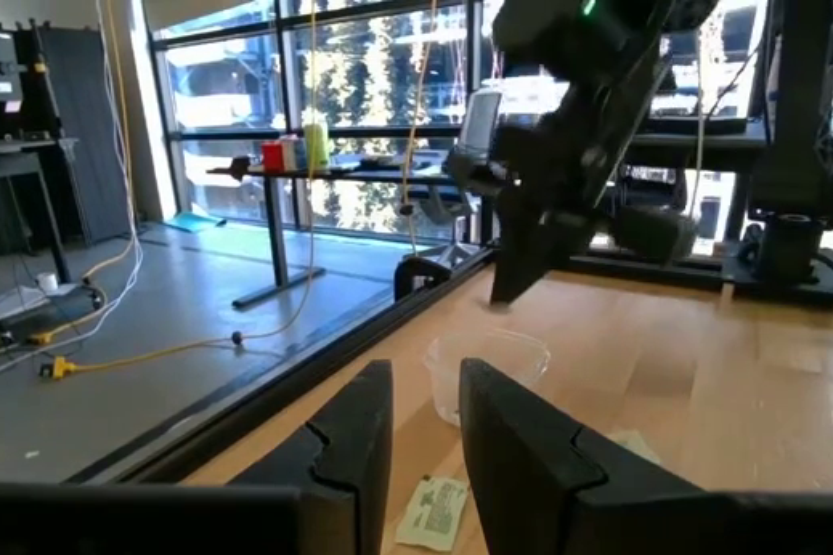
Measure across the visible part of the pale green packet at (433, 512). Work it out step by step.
Real size ≈ 3.3 cm
Edge pixels: (408, 506), (459, 519)
Size in the image = √((459 - 408)² + (519 - 506)²) = 53 px
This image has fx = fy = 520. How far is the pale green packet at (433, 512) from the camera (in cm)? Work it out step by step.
Depth = focal length × real size / size in the image = 520 × 3.3 / 53 = 32.4 cm
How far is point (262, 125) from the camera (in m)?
4.142
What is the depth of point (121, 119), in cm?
399.9
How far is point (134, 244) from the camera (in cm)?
410.1
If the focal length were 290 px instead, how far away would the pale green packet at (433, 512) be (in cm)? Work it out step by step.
Depth = focal length × real size / size in the image = 290 × 3.3 / 53 = 18.1 cm
